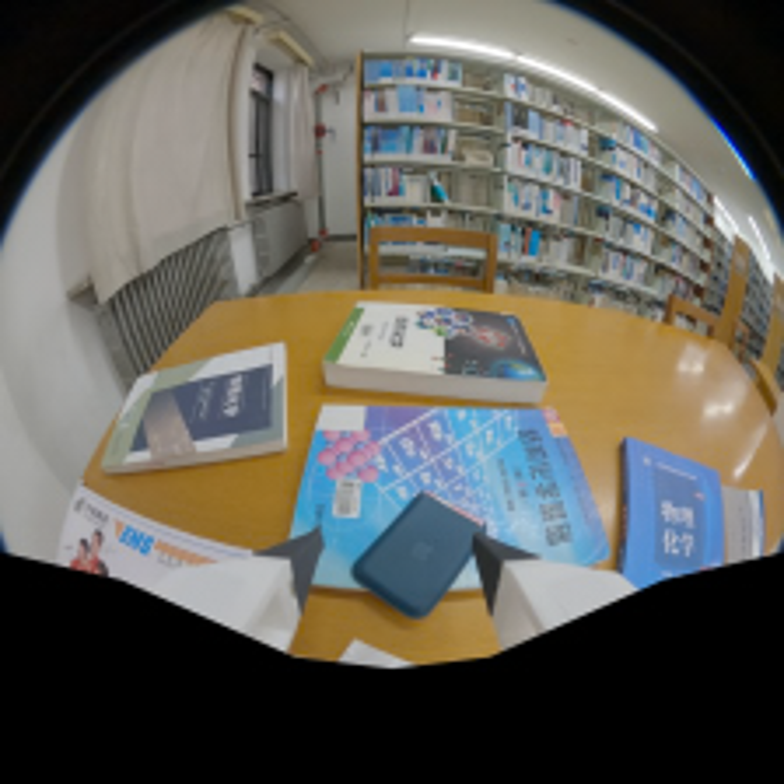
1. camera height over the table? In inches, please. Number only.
8.9
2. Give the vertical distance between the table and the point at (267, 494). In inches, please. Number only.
0.0
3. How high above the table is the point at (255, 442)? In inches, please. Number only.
0.7
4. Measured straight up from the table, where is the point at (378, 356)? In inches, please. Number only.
1.3
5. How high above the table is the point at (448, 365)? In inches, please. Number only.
1.3
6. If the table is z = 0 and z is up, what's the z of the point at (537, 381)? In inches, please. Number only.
1.3
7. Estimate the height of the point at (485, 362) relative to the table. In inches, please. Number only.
1.3
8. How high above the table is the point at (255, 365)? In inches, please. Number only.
0.8
